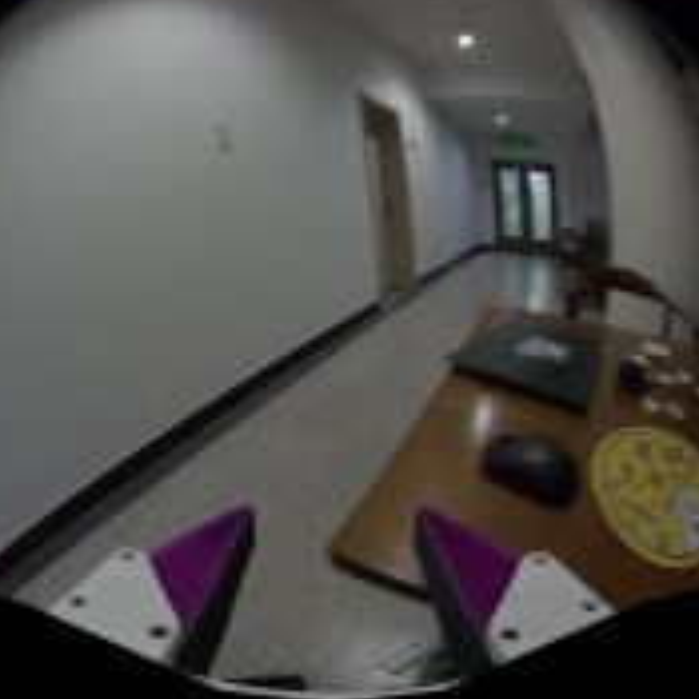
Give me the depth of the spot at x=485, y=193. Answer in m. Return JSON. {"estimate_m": 6.27}
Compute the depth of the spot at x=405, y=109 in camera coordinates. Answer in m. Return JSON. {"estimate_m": 3.28}
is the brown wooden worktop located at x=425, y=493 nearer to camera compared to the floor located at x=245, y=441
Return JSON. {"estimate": true}
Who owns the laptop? Can't tell from the photo
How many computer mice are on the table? One
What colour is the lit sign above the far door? Green
